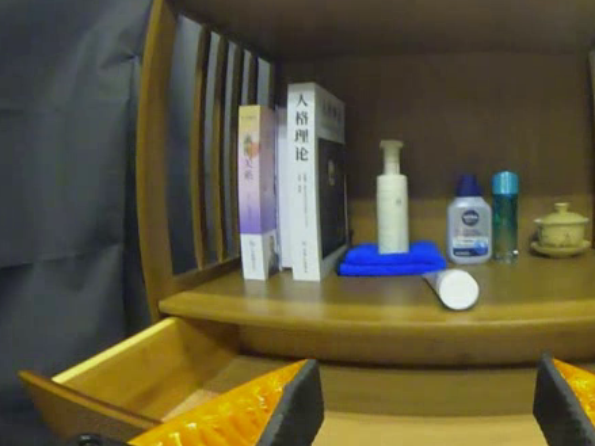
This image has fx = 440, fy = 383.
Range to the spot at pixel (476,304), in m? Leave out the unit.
0.392

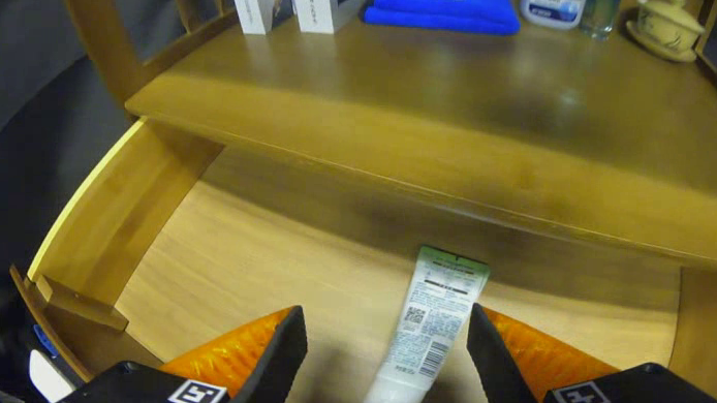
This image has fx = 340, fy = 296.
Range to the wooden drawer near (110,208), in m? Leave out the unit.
0.237

